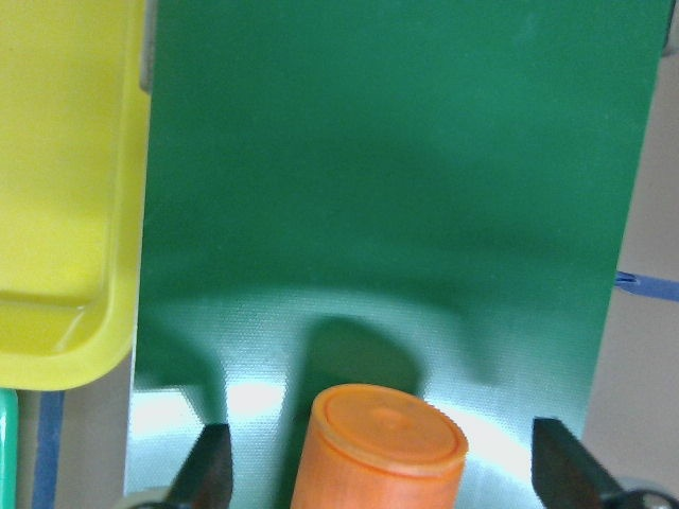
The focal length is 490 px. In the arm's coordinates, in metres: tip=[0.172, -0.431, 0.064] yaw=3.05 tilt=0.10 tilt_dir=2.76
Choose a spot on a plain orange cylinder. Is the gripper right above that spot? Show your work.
Plain orange cylinder: at (380, 450)
Spot straight below the gripper: (378, 435)
Gap right in the picture ≈ -0.005 m
Gap up in the picture ≈ 0.011 m (measured parallel to the ground, though from here the point appears below the landing spot)
Picture right, in the arm's axes = (cos(yaw), sin(yaw)) = (cos(3.05), sin(3.05)) = (-0.996, 0.091)
Picture up, in the arm's axes = (-sin(yaw), cos(yaw)) = (-0.091, -0.996)
Move = gap right × picture right + gap up × picture up = -0.005 × (-0.996, 0.091) + 0.011 × (-0.091, -0.996) = (0.004, -0.011) m
Goal = tip + move = (0.172, -0.431) + (0.004, -0.011) = (0.176, -0.442) m
Length of the move = √(0.004² + (-0.011)²) = 0.012 m
Lined up (within 0.02 m)? 0.012 < 0.02, so yes
